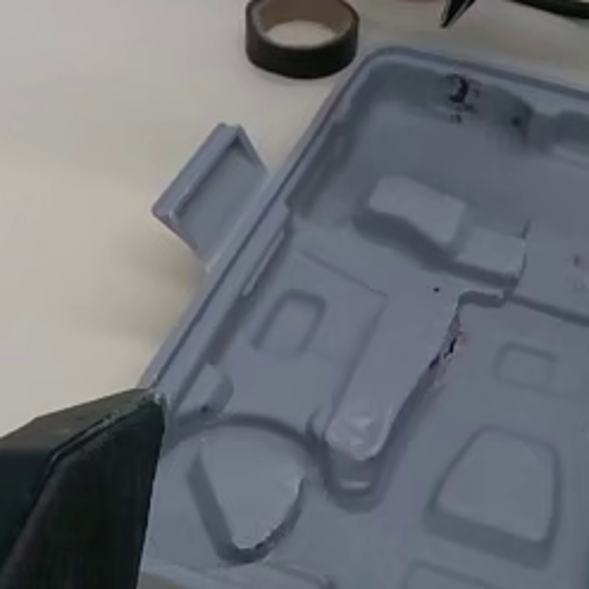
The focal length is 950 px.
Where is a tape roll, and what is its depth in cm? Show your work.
Pixel: (299, 3)
Opposite edges: (246, 32), (358, 32)
Apparent size = 358 − 246 = 112 px
True size ≈ 4.0 cm
Distance from the camera = focal length × true size / apparent size = 950 × 4.0 / 112 = 33.9 cm
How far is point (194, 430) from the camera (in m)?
0.226
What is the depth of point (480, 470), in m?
0.226
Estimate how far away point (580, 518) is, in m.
0.219
